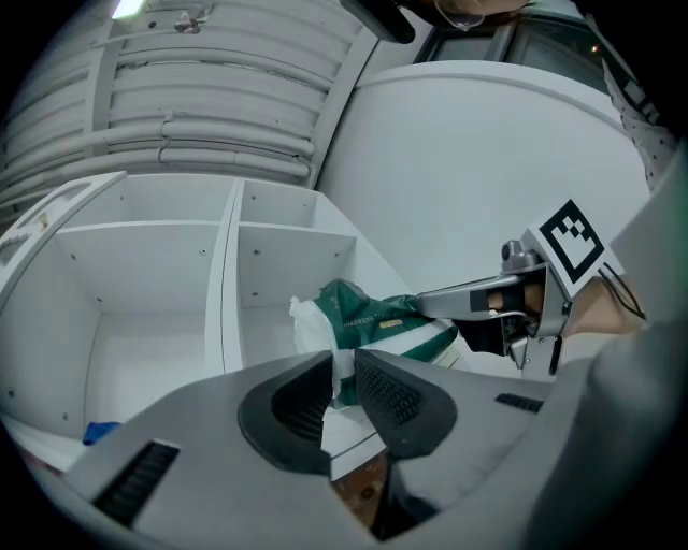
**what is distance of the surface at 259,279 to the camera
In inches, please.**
13.2 in

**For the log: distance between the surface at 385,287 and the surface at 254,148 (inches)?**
51.7 in

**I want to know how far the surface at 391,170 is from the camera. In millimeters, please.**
690 mm

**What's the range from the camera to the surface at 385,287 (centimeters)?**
32.4 cm

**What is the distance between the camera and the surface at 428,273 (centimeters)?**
58.8 cm

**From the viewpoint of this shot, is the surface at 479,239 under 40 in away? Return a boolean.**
true

